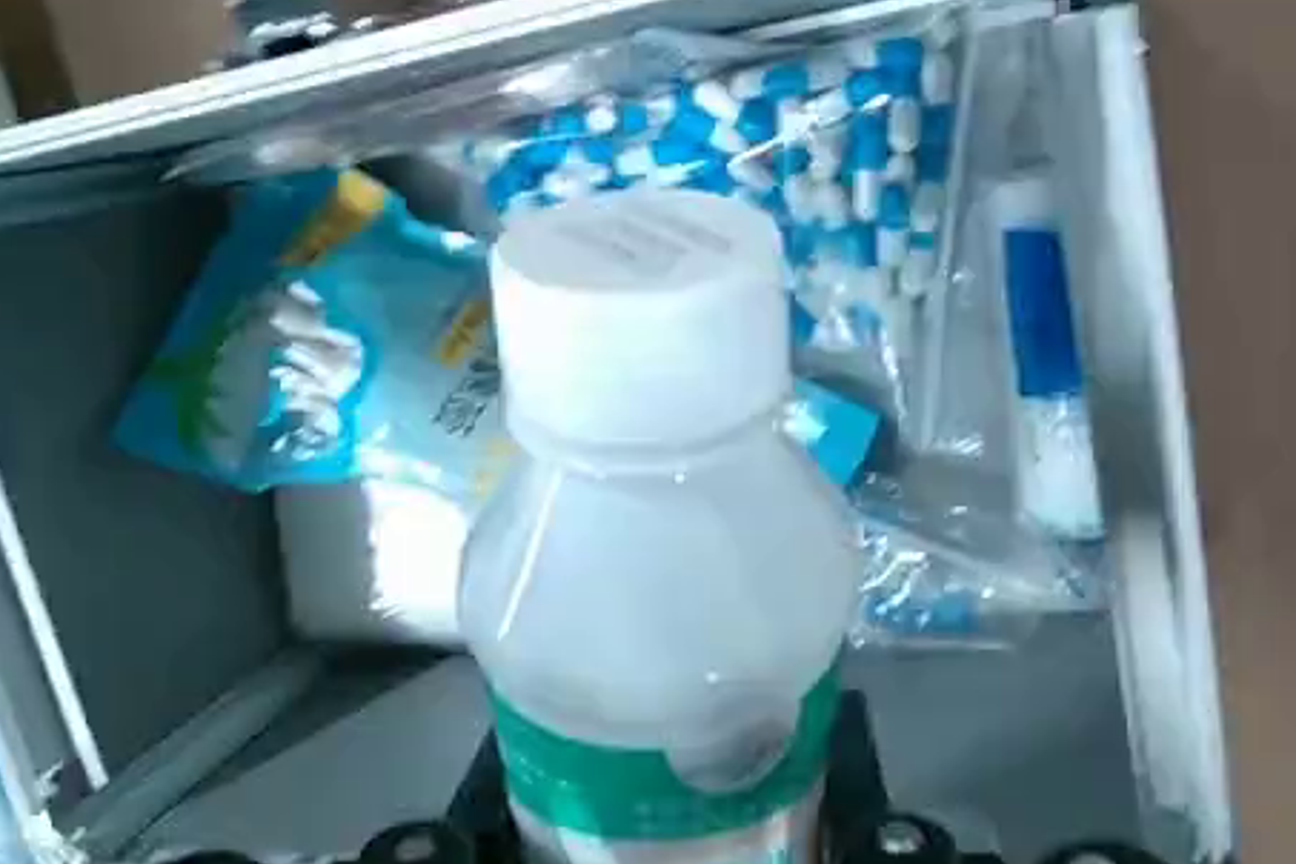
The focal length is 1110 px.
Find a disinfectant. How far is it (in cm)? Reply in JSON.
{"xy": [665, 553], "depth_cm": 10.8}
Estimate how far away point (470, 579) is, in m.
0.117
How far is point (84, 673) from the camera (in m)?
0.249
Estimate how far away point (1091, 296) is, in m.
0.154
